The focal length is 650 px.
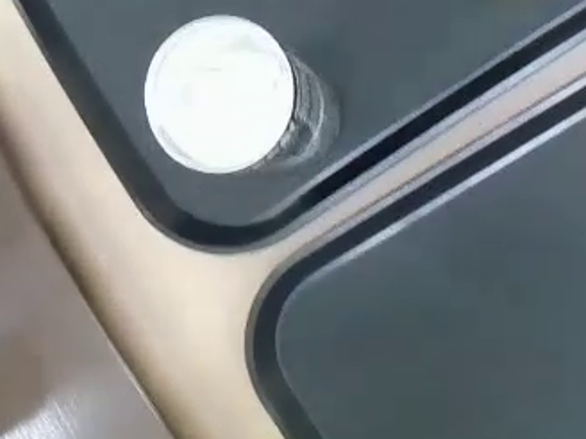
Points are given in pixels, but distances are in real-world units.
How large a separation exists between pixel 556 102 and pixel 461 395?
0.516ft

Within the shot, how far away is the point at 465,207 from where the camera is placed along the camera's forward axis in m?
0.312

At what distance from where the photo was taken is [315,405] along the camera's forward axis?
33.6 centimetres

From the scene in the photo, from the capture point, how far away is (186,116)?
216 mm

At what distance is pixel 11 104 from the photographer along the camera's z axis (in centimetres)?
36.4

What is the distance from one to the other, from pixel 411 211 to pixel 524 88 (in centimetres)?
8.4

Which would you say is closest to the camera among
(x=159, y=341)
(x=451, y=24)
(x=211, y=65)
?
(x=211, y=65)

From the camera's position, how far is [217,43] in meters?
0.211

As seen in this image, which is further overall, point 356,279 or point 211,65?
point 356,279

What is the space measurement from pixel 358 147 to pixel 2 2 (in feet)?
0.781

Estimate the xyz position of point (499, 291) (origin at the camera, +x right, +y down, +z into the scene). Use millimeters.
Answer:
(103, 35, 311)

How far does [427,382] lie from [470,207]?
9.3 centimetres

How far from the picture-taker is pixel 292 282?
33.3 cm

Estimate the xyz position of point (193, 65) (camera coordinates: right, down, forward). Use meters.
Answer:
(-0.034, -0.052, 0.213)

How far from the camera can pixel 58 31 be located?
1.158 ft

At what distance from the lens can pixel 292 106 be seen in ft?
0.688

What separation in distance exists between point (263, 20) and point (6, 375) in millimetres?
264

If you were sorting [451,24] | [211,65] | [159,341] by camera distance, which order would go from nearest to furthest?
[211,65] < [451,24] < [159,341]

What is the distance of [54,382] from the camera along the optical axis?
1.207ft

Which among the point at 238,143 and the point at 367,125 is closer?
the point at 238,143

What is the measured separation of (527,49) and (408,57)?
60mm

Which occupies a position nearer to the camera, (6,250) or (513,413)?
(513,413)

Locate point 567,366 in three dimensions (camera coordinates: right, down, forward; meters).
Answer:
(0.141, 0.074, 0.306)
